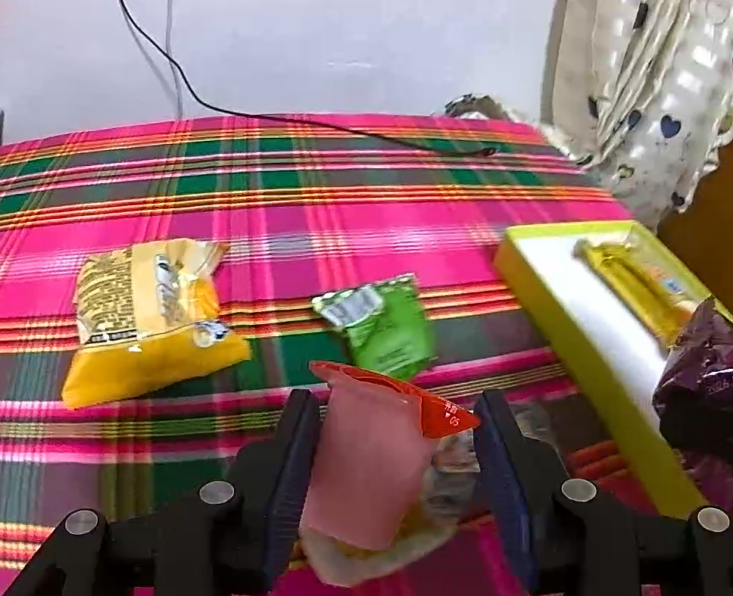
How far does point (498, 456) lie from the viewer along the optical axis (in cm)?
9.2

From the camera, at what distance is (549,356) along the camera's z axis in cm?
28.5

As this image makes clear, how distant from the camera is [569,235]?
13.85 inches

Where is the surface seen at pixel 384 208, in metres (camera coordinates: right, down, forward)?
(0.015, -0.076, 0.392)

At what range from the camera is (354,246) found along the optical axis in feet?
1.142

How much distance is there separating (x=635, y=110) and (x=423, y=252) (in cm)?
66.3

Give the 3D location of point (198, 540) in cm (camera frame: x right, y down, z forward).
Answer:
(-2.8, 4.0, 6.6)

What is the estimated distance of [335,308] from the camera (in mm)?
261

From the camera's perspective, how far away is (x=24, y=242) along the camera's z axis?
12.11 inches

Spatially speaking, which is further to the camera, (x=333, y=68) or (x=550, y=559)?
(x=333, y=68)

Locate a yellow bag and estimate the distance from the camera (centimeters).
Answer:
(149, 318), 21.5 centimeters

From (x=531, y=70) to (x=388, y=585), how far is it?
2.793 feet

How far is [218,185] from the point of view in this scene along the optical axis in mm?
395

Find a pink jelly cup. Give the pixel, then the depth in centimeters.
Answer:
[369, 473], 10.8 centimeters

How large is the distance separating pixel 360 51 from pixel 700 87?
666 millimetres

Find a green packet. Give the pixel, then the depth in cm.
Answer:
[384, 329], 24.5 cm

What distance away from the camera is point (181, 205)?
1.201 ft

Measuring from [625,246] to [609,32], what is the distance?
51.6cm

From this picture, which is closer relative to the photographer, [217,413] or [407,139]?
[217,413]

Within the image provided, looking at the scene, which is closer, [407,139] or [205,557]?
[205,557]
